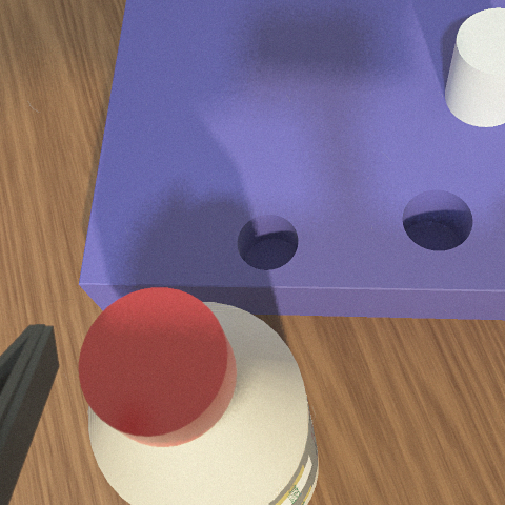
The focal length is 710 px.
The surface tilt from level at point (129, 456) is 63 deg.
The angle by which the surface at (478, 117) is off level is 90 deg.
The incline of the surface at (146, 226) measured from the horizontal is 0 deg.
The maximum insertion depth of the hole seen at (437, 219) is 2.7cm.
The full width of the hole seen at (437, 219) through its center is 2.6cm.
